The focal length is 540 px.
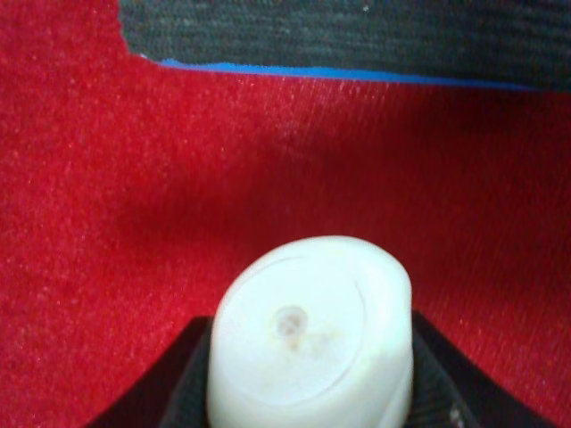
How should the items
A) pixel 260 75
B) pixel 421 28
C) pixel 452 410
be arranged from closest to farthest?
pixel 452 410 < pixel 421 28 < pixel 260 75

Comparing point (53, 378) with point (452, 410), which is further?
point (53, 378)

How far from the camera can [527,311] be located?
0.160 m

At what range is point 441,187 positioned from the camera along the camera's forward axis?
154mm

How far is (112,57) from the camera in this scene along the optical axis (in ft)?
0.471

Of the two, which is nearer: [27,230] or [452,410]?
[452,410]

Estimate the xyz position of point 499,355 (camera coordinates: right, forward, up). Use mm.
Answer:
(63, 161, -42)

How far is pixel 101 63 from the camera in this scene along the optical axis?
0.471ft

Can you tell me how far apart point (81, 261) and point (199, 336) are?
6.5 cm

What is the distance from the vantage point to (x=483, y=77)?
13.1cm

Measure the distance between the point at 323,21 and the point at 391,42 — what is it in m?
0.016

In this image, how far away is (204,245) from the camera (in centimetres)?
15.2

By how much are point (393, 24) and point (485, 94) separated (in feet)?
0.137

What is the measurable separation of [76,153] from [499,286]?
0.407 feet

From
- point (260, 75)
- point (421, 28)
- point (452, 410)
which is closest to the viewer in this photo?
point (452, 410)

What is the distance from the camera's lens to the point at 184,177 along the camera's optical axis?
0.488 ft

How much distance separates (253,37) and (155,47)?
2.2 cm

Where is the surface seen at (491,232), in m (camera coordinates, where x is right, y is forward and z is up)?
(0.059, 0.156, -0.006)

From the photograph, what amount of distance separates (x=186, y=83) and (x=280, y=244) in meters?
0.051

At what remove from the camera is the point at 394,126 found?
15.1cm

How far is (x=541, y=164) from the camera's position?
15.4cm

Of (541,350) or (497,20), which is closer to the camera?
(497,20)

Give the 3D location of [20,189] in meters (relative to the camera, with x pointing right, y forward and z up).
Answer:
(-0.070, 0.146, 0.006)
